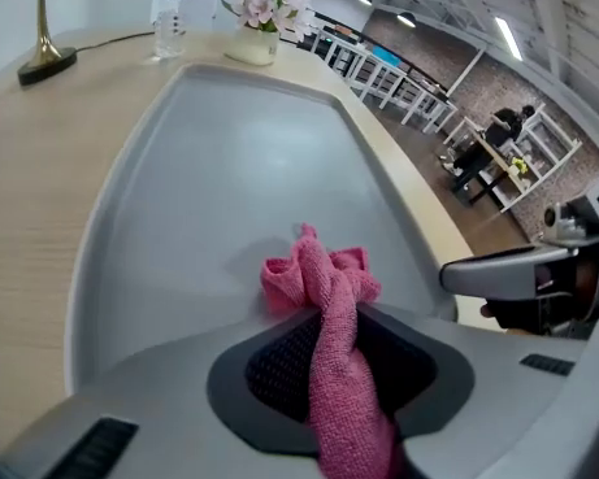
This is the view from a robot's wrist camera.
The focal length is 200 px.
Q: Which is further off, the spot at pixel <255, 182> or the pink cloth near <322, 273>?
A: The spot at pixel <255, 182>.
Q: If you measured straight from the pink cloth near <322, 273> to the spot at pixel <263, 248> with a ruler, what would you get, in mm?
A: 49 millimetres.
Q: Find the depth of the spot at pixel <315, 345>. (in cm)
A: 10.2 centimetres.
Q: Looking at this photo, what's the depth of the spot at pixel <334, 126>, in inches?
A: 10.3 inches.
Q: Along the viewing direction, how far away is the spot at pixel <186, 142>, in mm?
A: 162 millimetres.
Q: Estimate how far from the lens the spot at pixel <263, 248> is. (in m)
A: 0.139 metres.
